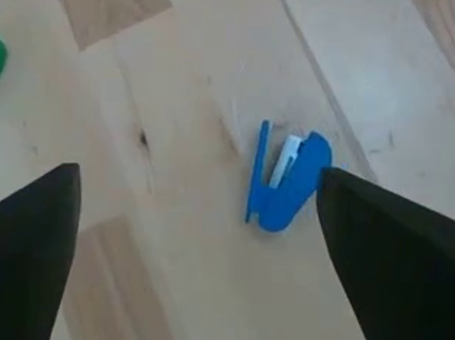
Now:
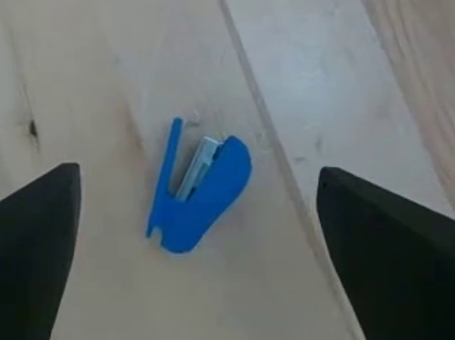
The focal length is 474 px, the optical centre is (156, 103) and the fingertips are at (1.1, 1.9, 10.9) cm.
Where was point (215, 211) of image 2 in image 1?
[303, 196]
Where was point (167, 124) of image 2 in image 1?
[257, 125]
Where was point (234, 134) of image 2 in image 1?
[315, 130]
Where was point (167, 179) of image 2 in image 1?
[260, 171]
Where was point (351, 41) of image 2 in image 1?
[412, 48]
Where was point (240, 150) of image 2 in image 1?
[321, 144]
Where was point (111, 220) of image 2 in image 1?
[211, 208]
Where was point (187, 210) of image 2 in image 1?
[279, 196]
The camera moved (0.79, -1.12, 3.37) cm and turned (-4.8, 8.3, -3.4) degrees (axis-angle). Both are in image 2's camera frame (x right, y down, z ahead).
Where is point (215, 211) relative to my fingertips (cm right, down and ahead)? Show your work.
Same point in image 1: (303, 196)
Lens distortion: small
Corrected for the turn = (303, 196) rotated by (4.8, -8.3, 3.4) degrees = (225, 159)
Parallax in y = 159 − 211 = -52 px
Pixels from centre = 159 − 103 = 56 px
Depth = (focal length × move down − pixels from centre × move ahead) ÷ parallax = (474 × (-1.12) − 56 × 3.37) ÷ (-52) = (-530.88 − 188.72) ÷ (-52) = -719.6 ÷ (-52) = 13.8 cm
Right of the camera = (x − centre x) × depth ÷ focal length = (215 − 156) × 13.8 ÷ 474 = 1.7 cm
Down from the camera = (y − centre y) × depth ÷ focal length = (211 − 103) × 13.8 ÷ 474 = 3.1 cm
Offset = (right, down, depth) − fingertips = (1.7, 3.1, 13.8) − (1.1, 1.9, 10.9) = (0.6, 1.2, 2.9) cm
Between the fingers? no
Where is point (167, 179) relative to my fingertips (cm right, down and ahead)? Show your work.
Same point in image 1: (260, 171)
Lens distortion: small
Corrected for the turn = (260, 171) rotated by (4.8, -8.3, 3.4) degrees = (186, 134)
Parallax in y = 134 − 179 = -45 px
Pixels from centre = 134 − 103 = 31 px
Depth = (focal length × move down − pixels from centre × move ahead) ÷ parallax = (474 × (-1.12) − 31 × 3.37) ÷ (-45) = (-530.88 − 104.47) ÷ (-45) = -635.35 ÷ (-45) = 14.1 cm
Right of the camera = (x − centre x) × depth ÷ focal length = (167 − 156) × 14.1 ÷ 474 = 0.3 cm
Down from the camera = (y − centre y) × depth ÷ focal length = (179 − 103) × 14.1 ÷ 474 = 2.3 cm
Offset = (right, down, depth) − fingertips = (0.3, 2.3, 14.1) − (1.1, 1.9, 10.9) = (-0.8, 0.4, 3.2) cm
Between the fingers? no
